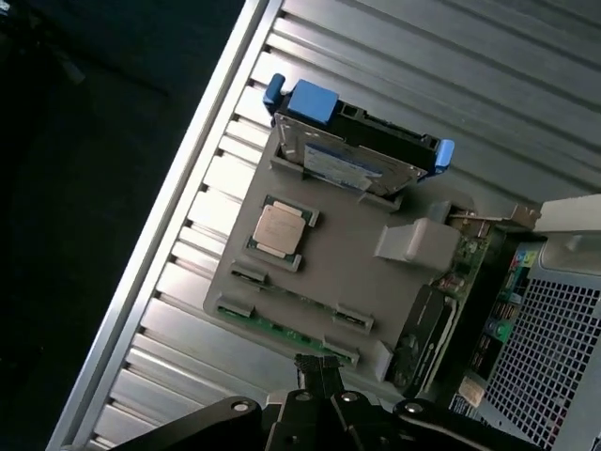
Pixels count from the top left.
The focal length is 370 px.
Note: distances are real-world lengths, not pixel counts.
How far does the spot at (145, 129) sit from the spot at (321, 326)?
Looks like 1109 mm.
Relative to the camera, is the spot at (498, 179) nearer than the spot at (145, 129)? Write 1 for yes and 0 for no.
1
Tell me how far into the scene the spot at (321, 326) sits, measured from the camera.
Approximately 367 mm.
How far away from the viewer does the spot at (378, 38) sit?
386 mm or so.
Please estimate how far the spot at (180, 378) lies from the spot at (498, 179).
I get 385 mm.
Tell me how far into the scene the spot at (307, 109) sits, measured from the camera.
I'd estimate 220 mm.
